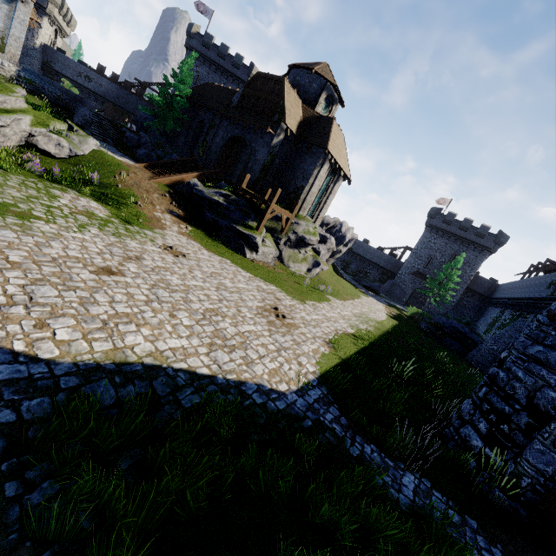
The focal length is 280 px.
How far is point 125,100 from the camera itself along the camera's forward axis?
148ft

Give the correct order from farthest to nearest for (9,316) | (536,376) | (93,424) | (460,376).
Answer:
(460,376) > (536,376) > (9,316) > (93,424)

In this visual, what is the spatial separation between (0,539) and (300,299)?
1336 cm

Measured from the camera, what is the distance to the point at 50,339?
4715 millimetres

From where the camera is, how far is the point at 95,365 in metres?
4.80

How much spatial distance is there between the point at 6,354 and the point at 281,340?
21.8 feet

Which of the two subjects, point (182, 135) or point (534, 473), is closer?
point (534, 473)

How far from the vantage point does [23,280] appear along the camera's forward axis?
18.5 ft

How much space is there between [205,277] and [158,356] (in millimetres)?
5600

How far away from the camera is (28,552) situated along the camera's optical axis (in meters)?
2.70

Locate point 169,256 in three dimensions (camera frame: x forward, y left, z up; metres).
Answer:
(11.34, 4.41, 0.87)

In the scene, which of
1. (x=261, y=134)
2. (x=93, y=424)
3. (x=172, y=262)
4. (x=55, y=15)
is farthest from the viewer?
(x=55, y=15)

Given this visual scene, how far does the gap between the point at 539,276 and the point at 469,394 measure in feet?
65.2

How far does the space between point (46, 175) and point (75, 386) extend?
13924 millimetres

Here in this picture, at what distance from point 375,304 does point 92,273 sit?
28.1m

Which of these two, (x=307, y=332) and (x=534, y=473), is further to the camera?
(x=307, y=332)

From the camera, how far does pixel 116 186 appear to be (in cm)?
1567

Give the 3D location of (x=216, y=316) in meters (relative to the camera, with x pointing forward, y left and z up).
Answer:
(8.40, 1.85, -1.17)

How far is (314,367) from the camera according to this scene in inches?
341

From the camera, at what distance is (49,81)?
84.1 ft

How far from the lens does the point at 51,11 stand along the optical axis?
38.6 meters

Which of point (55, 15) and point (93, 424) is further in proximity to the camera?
point (55, 15)

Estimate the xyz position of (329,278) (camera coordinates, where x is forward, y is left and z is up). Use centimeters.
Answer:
(2667, -496, -4)
